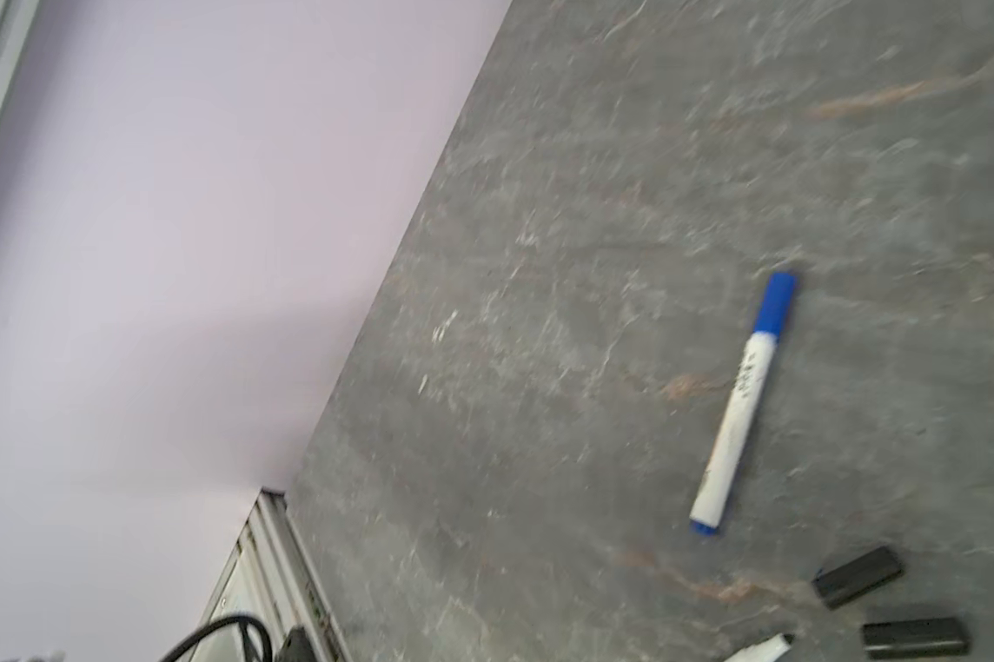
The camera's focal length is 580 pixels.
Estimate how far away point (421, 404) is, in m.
0.559
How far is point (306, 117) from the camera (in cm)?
61.2
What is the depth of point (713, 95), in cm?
39.8
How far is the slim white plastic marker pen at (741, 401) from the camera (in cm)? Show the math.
Real size ≈ 13.9 cm
Opposite edges: (701, 531), (782, 272)
Apparent size = √((782 − 701)² + (531 − 272)²) = 271 px
Distance from the camera = focal length × real size ÷ apparent size = 580 × 13.9 ÷ 271 = 29.7 cm
